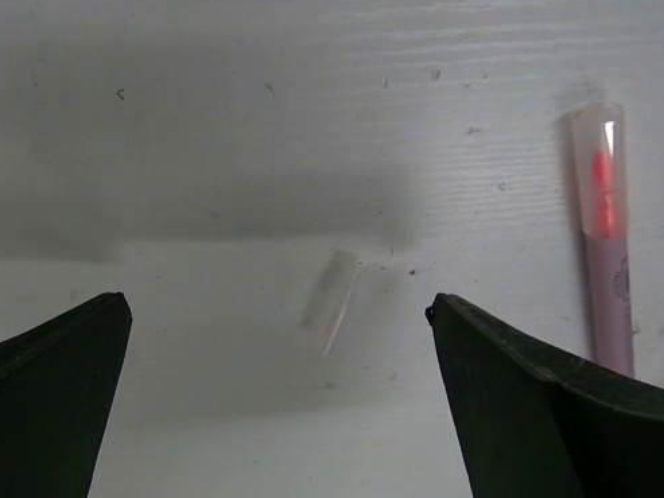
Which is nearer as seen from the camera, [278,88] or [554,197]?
[278,88]

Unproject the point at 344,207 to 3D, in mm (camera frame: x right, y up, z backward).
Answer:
(3, 12, -159)

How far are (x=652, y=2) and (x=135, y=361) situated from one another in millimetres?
188

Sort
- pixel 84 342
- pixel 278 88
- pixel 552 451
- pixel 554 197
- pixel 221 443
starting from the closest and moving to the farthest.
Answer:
pixel 552 451, pixel 84 342, pixel 278 88, pixel 554 197, pixel 221 443

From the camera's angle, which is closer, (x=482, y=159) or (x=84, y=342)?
(x=84, y=342)

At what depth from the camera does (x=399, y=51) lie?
5.37 inches

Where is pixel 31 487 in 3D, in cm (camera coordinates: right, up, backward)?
(-5.4, -4.3, -9.2)

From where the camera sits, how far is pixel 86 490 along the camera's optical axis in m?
0.117

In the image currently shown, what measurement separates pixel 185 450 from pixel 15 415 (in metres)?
0.135

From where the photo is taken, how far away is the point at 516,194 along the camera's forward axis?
0.529 ft

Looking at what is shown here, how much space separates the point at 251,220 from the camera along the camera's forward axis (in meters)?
0.158

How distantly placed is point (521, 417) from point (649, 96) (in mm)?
106

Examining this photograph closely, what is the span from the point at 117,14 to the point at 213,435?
15.5 centimetres

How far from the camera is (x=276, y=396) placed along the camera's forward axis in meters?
0.198

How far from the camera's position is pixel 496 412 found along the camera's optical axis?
10.4 cm

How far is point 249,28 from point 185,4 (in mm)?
17

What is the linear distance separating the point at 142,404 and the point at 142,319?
0.135ft

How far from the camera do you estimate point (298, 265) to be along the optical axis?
0.168 m

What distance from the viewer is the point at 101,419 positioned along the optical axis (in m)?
0.125

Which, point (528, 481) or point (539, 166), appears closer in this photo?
point (528, 481)

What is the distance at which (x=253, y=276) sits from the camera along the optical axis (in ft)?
0.553

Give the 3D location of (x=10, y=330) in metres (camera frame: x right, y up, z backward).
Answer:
(-0.110, -0.028, -0.172)

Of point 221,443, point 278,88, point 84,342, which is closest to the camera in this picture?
point 84,342
